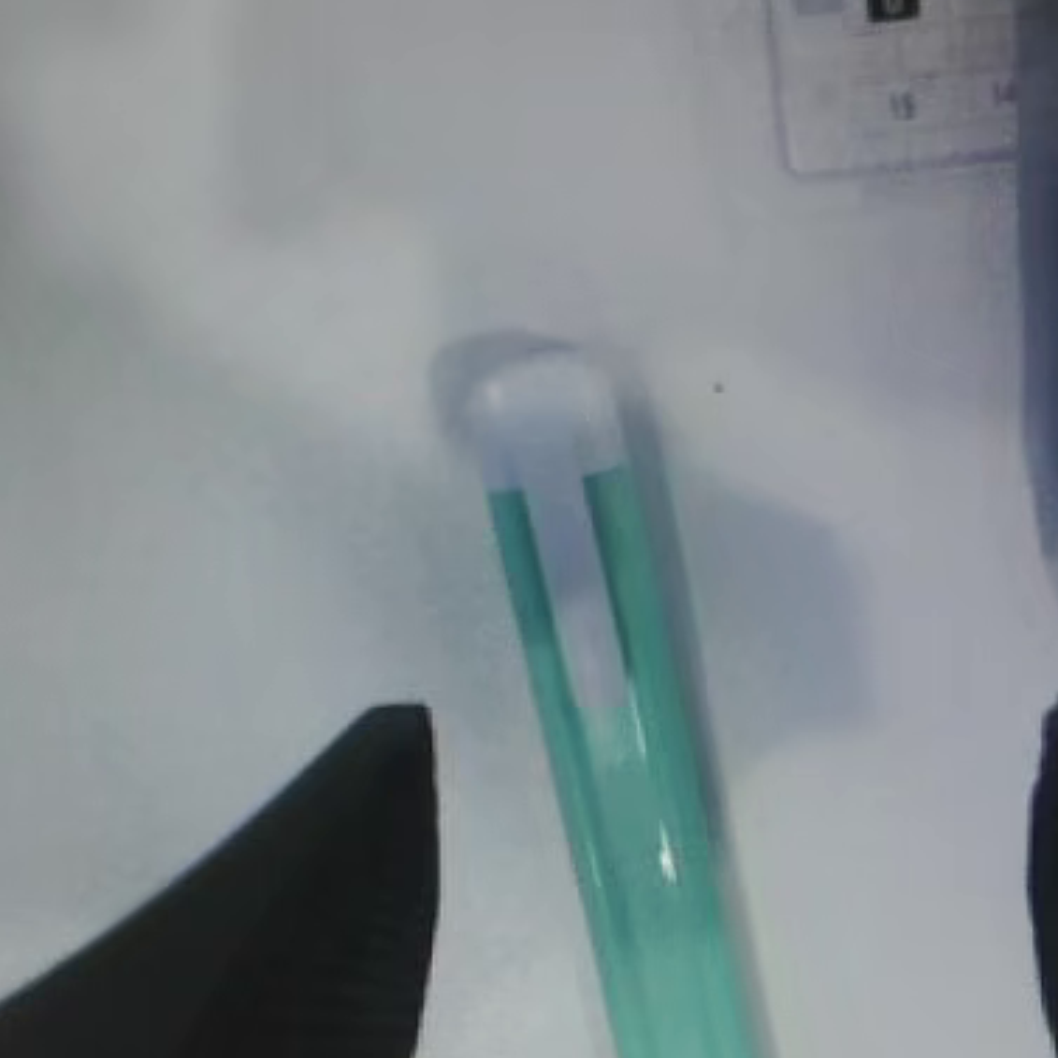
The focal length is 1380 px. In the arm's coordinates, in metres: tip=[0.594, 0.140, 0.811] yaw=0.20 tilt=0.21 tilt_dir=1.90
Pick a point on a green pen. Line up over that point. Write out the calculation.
Green pen: pixel (543, 419)
Where the gripper would land: (737, 673)
Error right in the picture ~ -0.021 m
Error up in the picture ~ 0.030 m
Picture right, in the arm's axes = (cos(yaw), sin(yaw)) = (cos(0.20), sin(0.20)) = (0.980, 0.199)
Picture up, in the arm's axes = (-sin(yaw), cos(yaw)) = (-0.199, 0.980)
Move = error right * picture right + error up * picture up = -0.021 * (0.980, 0.199) + 0.030 * (-0.199, 0.980) = (-0.027, 0.025) m
Goal = tip + move = (0.594, 0.140) + (-0.027, 0.025) = (0.567, 0.165) m
Distance to move = sqrt((-0.027)**2 + 0.025**2) = 0.037 m
Lined up before the move (within 0.02 m)? 0.037 >= 0.02, so no
